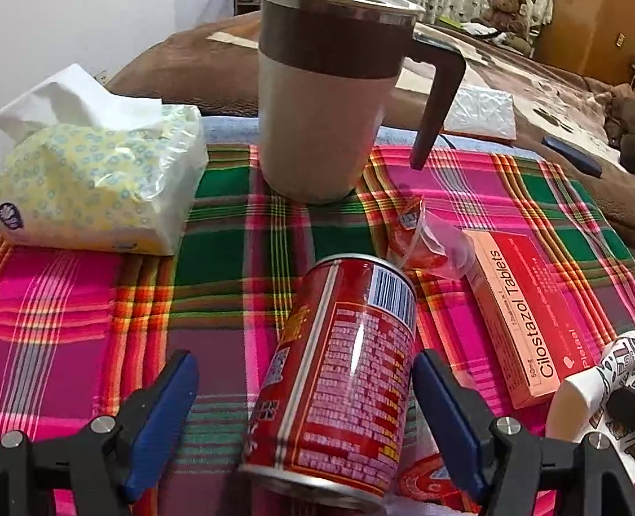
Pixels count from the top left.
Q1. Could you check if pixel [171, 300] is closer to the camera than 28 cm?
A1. Yes.

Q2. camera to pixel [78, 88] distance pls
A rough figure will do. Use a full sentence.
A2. As far as I can tell, pixel [78, 88] is 15 cm from the camera.

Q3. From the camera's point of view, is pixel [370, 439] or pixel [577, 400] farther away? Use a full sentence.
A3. For pixel [577, 400] versus pixel [370, 439], the deeper object is pixel [577, 400].

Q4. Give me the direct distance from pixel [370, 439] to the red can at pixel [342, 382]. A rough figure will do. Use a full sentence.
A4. From pixel [370, 439] to the red can at pixel [342, 382] it is 2 cm.

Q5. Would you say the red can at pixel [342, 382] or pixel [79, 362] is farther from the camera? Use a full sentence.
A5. Of the two, the red can at pixel [342, 382] and pixel [79, 362], the farther is pixel [79, 362].

